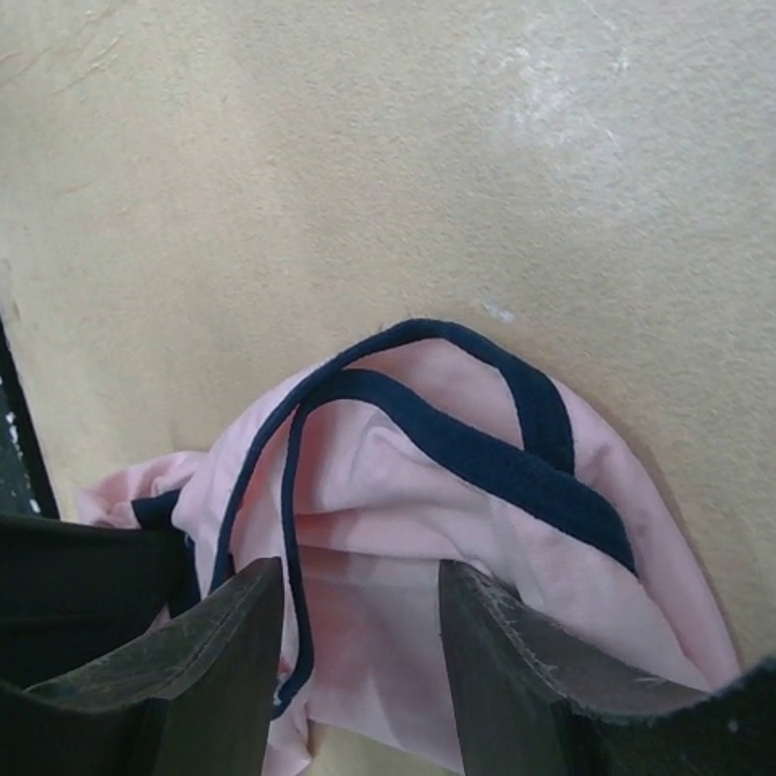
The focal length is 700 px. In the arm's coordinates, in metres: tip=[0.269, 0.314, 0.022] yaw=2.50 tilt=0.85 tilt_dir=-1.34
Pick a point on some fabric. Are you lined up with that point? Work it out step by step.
Fabric: at (421, 456)
Where the gripper would land if lowered vertically: (389, 553)
Gap right in the image ≈ 0.009 m
Gap up in the image ≈ 0.024 m
Image right, in the arm's axes = (cos(yaw), sin(yaw)) = (cos(2.50), sin(2.50)) = (-0.801, 0.598)
Image up, in the arm's axes = (-sin(yaw), cos(yaw)) = (-0.598, -0.801)
Move = gap right × image right + gap up × image up = 0.009 × (-0.801, 0.598) + 0.024 × (-0.598, -0.801) = (-0.022, -0.014) m
Goal = tip + move = (0.269, 0.314) + (-0.022, -0.014) = (0.247, 0.300) m
Distance to move = √((-0.022)² + (-0.014)²) = 0.026 m
Lined up (within 0.02 m)? 0.026 ≥ 0.02, so no
